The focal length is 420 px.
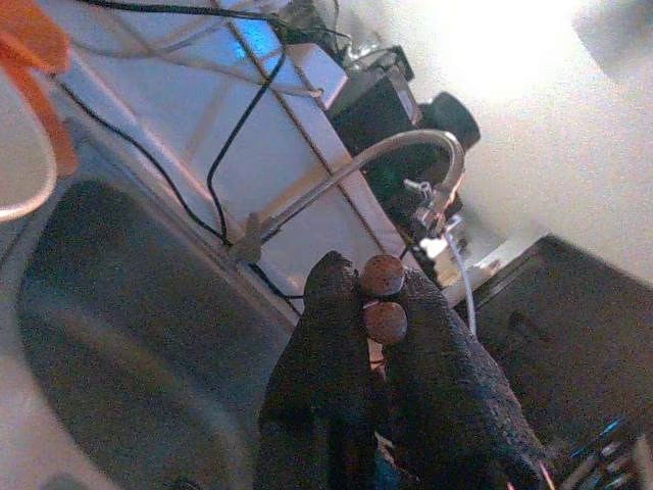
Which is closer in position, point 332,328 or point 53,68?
point 332,328

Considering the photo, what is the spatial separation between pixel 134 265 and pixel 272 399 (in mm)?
469

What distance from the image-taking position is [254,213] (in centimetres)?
53.1

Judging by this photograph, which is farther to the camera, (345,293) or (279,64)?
(279,64)

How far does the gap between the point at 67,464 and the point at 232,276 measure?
1.302 ft

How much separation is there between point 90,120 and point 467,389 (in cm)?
51.0

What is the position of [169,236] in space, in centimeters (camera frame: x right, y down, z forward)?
(-18.9, -1.1, 48.4)

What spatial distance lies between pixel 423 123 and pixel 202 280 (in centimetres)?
45.2

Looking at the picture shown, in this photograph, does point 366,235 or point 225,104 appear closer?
point 225,104

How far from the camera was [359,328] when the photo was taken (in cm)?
7.3

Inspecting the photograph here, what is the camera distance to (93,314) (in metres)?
0.474

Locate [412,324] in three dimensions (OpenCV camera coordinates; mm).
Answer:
(15, 15, 77)

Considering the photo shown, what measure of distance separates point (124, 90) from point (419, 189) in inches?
13.99

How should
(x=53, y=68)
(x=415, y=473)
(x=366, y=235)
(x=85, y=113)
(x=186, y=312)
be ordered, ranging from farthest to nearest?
(x=366, y=235)
(x=186, y=312)
(x=85, y=113)
(x=53, y=68)
(x=415, y=473)

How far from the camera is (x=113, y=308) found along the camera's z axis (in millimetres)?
488

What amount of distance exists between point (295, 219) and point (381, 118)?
0.685 feet

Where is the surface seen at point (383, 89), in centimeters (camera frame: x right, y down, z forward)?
(8.1, -24.2, 63.7)

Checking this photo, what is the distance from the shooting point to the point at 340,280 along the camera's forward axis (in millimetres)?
84

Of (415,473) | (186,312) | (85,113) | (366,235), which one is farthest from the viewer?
(366,235)

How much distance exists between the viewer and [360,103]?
62.6 cm

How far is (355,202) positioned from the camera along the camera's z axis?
0.636 meters

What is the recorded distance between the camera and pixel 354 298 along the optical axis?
0.080 m

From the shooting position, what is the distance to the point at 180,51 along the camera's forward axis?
1.524 ft
